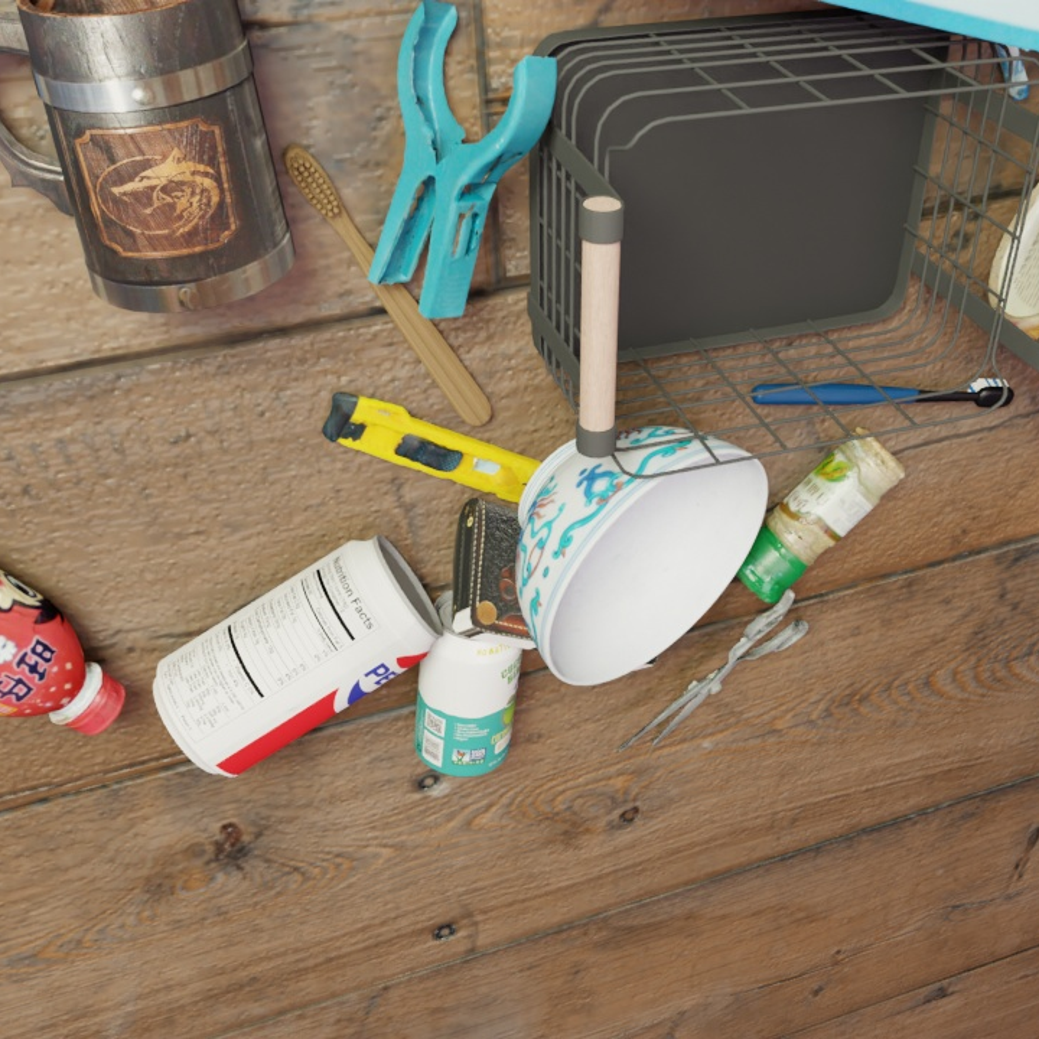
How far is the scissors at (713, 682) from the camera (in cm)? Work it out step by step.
Edge pixels: (620, 749), (795, 596)
True size across the view ~ 14.0 cm
Size in the image = sqrt((795 - 620)**2 + (749 - 596)**2) = 232 px
Focal length ~ 1320 px
Depth = focal length * true size / size in the image = 1320 * 14.0 / 232 = 79.7 cm
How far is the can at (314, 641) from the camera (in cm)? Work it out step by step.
Edge pixels: (170, 736), (418, 579)
True size across the view ~ 14.8 cm
Size in the image = sqrt((418 - 170)**2 + (736 - 579)**2) = 294 px
Depth = focal length * true size / size in the image = 1320 * 14.8 / 294 = 66.4 cm
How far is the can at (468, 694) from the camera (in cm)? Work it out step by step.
Edge pixels: (468, 636), (468, 777)
True size across the view ~ 7.8 cm
Size in the image = 777 - 636 = 141 px
Depth = focal length * true size / size in the image = 1320 * 7.8 / 141 = 73.0 cm
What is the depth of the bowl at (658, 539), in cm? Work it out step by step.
Edge pixels: (642, 427), (642, 668)
True size across the view ~ 12.1 cm
Size in the image = 668 - 427 = 241 px
Depth = focal length * true size / size in the image = 1320 * 12.1 / 241 = 66.3 cm
